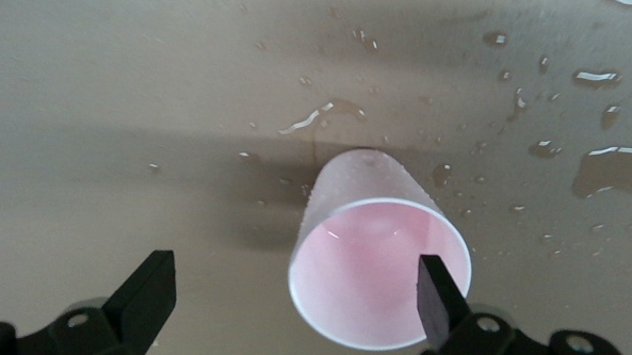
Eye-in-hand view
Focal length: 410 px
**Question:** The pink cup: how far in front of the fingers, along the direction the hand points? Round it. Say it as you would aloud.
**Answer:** nine centimetres

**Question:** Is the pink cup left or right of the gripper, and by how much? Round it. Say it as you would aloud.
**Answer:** four centimetres to the right

